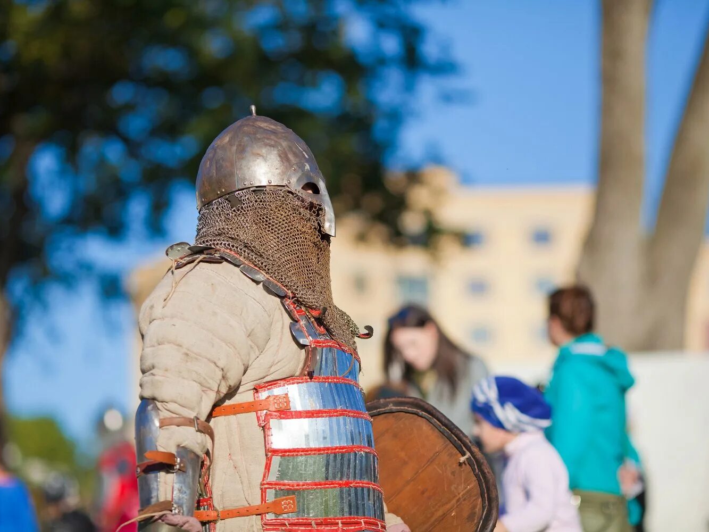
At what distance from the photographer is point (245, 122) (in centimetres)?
621

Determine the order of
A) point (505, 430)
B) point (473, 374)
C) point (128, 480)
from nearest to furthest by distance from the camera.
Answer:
1. point (505, 430)
2. point (473, 374)
3. point (128, 480)

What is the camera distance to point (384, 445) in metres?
6.94

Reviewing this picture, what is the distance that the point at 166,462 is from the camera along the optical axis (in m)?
4.96

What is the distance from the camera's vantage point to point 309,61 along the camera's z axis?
2761 cm

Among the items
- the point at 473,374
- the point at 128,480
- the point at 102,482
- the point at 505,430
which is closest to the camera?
the point at 505,430

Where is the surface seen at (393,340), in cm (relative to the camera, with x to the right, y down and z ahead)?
(20, 38, 1098)

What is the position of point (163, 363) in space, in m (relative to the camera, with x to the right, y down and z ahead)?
(-0.46, 0.23, 5.12)

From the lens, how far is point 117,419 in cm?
2681

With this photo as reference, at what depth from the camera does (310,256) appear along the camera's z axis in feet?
20.0

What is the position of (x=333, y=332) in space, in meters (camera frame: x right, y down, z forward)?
(-0.06, 0.19, 6.05)

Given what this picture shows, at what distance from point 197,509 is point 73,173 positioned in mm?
27141

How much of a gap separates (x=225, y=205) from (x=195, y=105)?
72.9ft

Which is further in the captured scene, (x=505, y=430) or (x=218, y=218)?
(x=505, y=430)

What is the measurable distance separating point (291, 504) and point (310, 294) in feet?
2.53

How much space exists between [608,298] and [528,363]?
3.30ft

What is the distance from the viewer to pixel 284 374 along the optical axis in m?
5.63

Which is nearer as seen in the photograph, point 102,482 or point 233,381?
point 233,381

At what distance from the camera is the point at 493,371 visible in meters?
16.6

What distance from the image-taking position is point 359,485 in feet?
18.7

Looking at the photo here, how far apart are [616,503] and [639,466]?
1594mm

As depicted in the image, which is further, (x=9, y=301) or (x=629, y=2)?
(x=9, y=301)

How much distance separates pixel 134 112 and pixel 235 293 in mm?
24336
